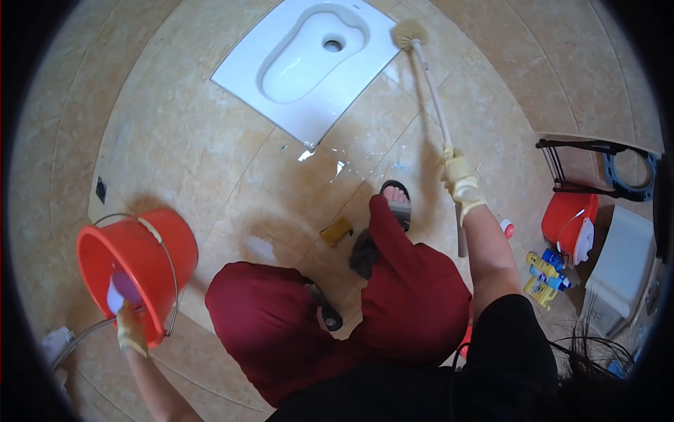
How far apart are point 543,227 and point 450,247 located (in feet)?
2.36

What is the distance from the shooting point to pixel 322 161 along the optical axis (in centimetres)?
60.6

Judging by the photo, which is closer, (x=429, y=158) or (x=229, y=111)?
(x=229, y=111)

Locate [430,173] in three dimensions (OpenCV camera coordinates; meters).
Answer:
(0.294, -0.116, 0.656)

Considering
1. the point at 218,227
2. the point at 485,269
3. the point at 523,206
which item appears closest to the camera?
the point at 485,269

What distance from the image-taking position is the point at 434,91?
468 mm

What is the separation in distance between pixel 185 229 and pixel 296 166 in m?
0.45

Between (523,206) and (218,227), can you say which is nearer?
(218,227)

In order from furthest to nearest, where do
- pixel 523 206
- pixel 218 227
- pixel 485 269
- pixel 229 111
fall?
pixel 523 206 > pixel 218 227 > pixel 229 111 > pixel 485 269

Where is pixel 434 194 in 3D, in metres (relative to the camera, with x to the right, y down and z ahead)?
(0.315, -0.050, 0.674)

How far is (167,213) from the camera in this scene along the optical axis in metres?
0.59

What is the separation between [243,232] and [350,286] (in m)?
0.40

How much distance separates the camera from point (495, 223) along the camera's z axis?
33.3cm

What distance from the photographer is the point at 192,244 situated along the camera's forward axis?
0.61 m

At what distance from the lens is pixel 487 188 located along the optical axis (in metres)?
0.69

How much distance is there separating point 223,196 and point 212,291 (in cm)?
37.5

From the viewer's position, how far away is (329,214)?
0.64 m

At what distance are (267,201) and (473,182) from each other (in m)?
0.55

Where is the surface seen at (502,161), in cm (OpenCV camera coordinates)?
(64.6, -19.0, 66.9)

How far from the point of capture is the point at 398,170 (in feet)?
2.07

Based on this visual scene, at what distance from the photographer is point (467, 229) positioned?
0.37 m

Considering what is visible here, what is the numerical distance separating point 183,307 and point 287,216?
657 mm
